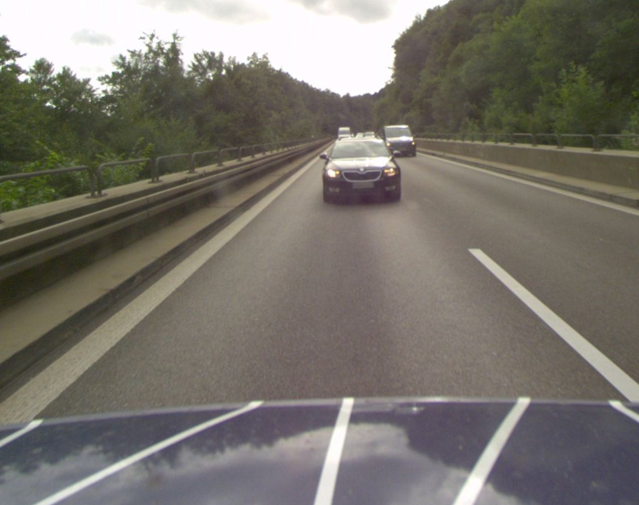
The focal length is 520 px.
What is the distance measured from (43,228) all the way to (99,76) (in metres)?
38.5

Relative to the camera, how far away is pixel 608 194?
10706 millimetres

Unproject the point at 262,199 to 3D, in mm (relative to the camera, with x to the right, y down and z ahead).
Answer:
(-1441, -1404, 13614)

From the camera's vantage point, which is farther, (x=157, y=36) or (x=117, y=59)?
(x=117, y=59)

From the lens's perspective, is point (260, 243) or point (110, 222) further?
point (260, 243)

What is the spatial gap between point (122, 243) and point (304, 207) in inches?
213

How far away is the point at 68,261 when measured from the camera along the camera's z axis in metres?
5.50

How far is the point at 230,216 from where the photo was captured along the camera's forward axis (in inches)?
403

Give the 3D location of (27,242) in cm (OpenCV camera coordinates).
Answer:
(-269, -13, 508)

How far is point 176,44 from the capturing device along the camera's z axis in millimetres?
36360

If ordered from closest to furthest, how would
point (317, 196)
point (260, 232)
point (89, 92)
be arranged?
point (260, 232), point (317, 196), point (89, 92)

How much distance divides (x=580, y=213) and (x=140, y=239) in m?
7.66

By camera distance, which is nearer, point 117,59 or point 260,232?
point 260,232

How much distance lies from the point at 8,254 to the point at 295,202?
333 inches

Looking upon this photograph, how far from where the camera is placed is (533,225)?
343 inches

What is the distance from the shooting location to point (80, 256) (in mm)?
5706

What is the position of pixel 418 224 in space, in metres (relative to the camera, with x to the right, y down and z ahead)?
(1.80, -0.52, 9.36)

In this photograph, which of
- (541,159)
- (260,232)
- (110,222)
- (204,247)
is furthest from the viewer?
(541,159)

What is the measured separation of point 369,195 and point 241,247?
5893 millimetres

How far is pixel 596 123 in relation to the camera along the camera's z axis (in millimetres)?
18894

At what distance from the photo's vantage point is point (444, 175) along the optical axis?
1751 centimetres

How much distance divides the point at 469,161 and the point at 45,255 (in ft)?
64.6

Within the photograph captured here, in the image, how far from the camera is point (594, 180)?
12.2 meters
